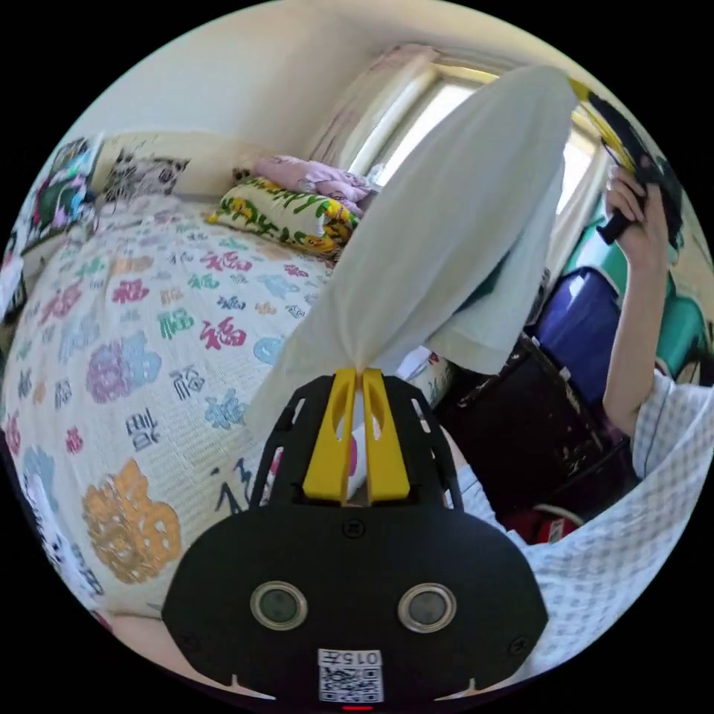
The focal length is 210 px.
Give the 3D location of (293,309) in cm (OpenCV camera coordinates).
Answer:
(-28.1, -22.8, 83.0)

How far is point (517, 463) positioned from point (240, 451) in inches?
39.69

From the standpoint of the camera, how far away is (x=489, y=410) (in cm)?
78.6

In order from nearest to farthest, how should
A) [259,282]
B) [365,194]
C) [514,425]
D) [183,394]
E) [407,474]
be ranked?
[407,474]
[183,394]
[514,425]
[259,282]
[365,194]

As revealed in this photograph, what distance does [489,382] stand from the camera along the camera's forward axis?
791 millimetres

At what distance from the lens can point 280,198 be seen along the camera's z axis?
3.758 feet

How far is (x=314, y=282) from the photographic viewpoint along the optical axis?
3.639 ft

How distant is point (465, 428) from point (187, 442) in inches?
39.34

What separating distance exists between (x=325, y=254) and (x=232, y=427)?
146.6cm

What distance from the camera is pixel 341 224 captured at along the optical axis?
1.383m

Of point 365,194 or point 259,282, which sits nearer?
point 259,282

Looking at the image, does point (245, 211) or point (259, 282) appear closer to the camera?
point (259, 282)

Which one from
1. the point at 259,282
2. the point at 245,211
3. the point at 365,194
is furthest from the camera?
the point at 365,194

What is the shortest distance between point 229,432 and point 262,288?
0.652m

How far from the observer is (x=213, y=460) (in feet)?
1.126

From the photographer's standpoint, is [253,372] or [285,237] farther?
[285,237]

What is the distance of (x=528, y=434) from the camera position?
0.667 meters

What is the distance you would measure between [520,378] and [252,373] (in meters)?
0.960

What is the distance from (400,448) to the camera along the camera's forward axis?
0.074 meters

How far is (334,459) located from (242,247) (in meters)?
1.385

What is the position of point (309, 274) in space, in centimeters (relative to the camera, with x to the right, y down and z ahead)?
(-30.6, -52.6, 115.1)

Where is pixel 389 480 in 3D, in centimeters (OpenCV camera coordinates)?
(1.0, 3.9, 6.3)

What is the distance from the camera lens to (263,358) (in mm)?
589
